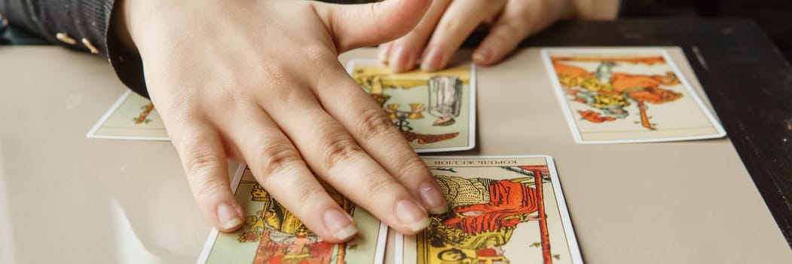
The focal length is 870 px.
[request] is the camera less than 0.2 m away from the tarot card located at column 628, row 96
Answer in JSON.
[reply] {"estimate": false}
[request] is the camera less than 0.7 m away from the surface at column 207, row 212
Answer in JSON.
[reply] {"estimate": true}
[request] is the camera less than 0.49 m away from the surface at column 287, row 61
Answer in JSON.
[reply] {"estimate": true}
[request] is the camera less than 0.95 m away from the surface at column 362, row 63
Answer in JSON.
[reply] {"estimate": true}
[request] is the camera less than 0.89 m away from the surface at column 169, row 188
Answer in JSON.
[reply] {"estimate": true}
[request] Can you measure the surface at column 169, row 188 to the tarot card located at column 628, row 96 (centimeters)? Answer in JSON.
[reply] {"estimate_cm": 22.2}
